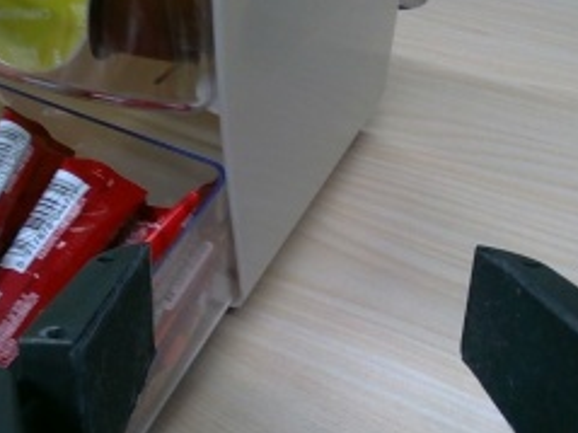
<question>What depth would a depth sensor at the camera report for point (385, 286)?</question>
<answer>9 in</answer>
<question>Could you tell me how far apart point (238, 218) and point (533, 385) really are?</question>
<answer>4 in</answer>
<question>Depth to point (533, 385), please.</question>
<answer>3 in</answer>
<question>Which of the two, point (238, 218) or point (59, 373), is further from the camera?</question>
<answer>point (238, 218)</answer>
